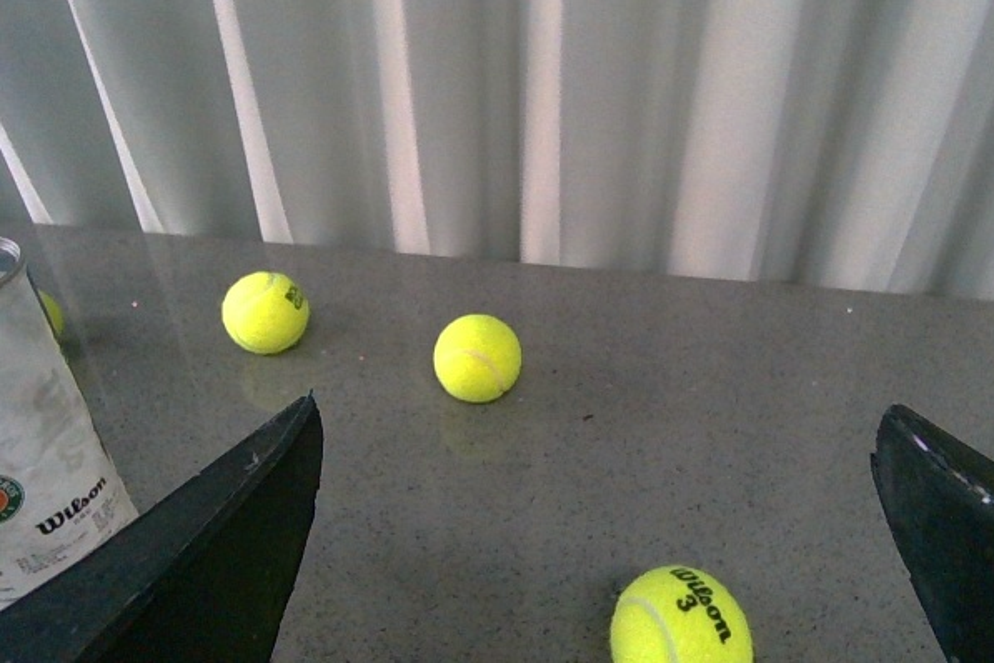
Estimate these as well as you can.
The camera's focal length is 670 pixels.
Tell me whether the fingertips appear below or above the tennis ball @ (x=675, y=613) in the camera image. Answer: The fingertips appear above the tennis ball @ (x=675, y=613) in the camera image.
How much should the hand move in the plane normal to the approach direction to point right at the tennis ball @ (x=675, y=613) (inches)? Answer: To center the tennis ball @ (x=675, y=613) on the tool axis, the gripper moves 2.2 inches to the right and 8.6 inches down.
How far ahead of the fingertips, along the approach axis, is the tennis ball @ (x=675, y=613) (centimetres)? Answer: That'd be 10.8 centimetres.
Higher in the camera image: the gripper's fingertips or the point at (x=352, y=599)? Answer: In the camera image, the gripper's fingertips appear higher than the point at (x=352, y=599).
